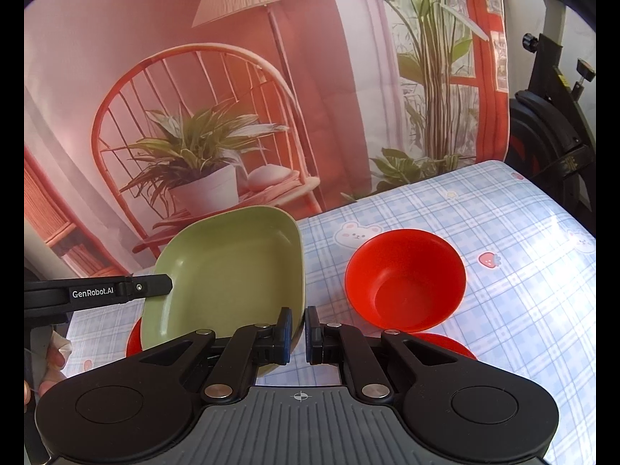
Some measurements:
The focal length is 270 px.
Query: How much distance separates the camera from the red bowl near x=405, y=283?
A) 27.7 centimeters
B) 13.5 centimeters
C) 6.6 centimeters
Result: A
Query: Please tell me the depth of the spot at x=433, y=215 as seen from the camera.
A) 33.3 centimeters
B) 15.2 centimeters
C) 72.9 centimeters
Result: A
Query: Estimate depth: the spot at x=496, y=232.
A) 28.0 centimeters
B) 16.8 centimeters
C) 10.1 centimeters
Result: A
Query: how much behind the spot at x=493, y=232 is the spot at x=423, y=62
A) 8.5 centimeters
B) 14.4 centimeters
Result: A
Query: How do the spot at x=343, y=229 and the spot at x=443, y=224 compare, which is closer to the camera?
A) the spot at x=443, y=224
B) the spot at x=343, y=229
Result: A
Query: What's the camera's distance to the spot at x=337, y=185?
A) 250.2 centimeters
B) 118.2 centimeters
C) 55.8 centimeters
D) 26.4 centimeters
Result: C
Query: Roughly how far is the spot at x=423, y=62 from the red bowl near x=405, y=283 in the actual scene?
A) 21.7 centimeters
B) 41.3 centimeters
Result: B
